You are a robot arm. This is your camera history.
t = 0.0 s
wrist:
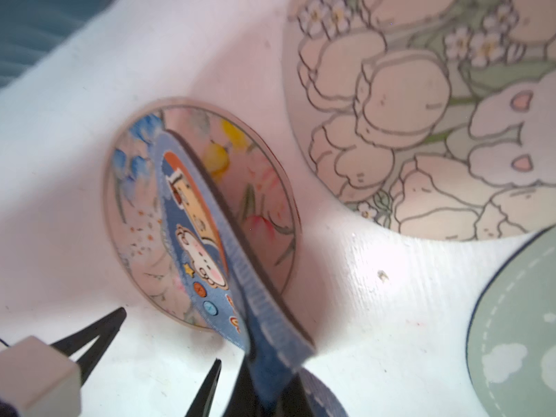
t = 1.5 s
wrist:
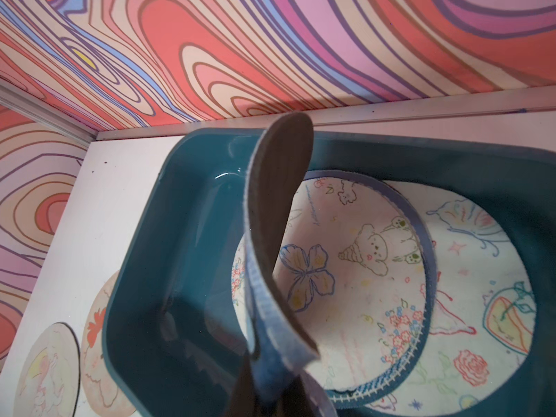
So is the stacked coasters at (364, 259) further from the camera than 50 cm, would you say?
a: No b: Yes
a: No
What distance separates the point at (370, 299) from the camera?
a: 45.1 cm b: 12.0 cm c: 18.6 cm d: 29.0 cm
c: 18.6 cm
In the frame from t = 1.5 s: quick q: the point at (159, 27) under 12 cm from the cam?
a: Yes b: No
b: No
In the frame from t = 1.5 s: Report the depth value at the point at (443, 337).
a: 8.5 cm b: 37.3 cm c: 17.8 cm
c: 17.8 cm
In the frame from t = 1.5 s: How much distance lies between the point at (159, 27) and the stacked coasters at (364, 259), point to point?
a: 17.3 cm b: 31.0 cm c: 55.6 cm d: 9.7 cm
b: 31.0 cm
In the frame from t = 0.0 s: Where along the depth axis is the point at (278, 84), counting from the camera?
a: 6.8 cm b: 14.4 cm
b: 14.4 cm
